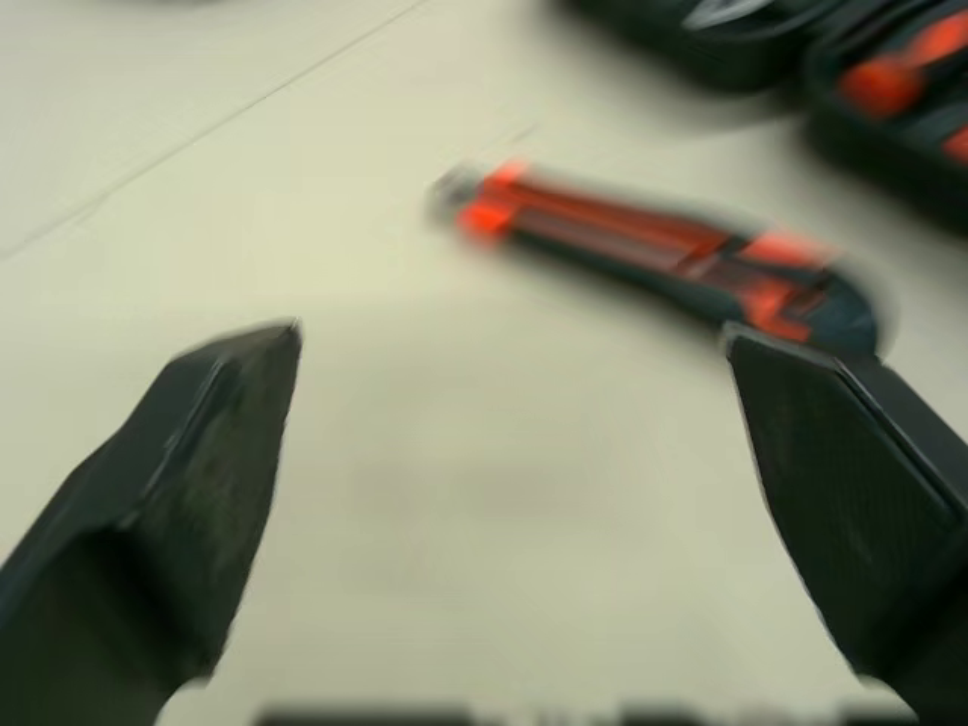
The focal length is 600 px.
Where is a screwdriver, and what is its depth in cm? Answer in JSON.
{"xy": [772, 280], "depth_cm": 17.8}
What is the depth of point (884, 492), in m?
0.06
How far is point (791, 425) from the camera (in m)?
0.08
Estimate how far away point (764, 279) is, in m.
0.18
